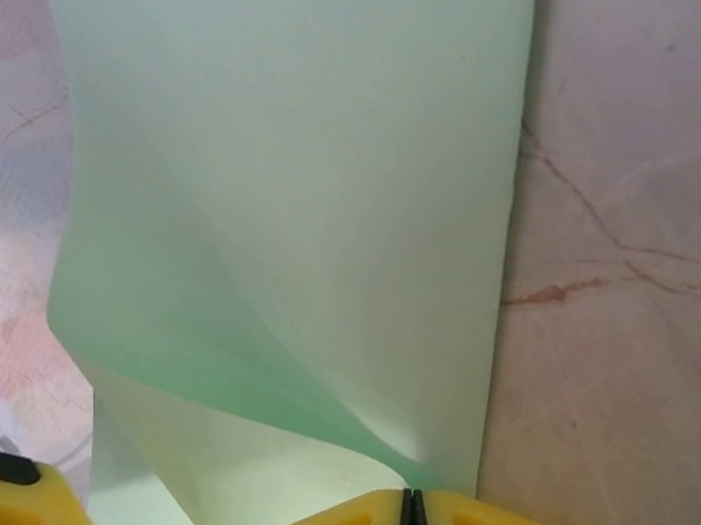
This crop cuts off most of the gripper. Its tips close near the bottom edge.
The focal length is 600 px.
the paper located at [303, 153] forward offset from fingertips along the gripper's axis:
12mm
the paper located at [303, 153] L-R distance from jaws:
left 15mm
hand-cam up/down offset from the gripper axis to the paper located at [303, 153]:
up 54mm
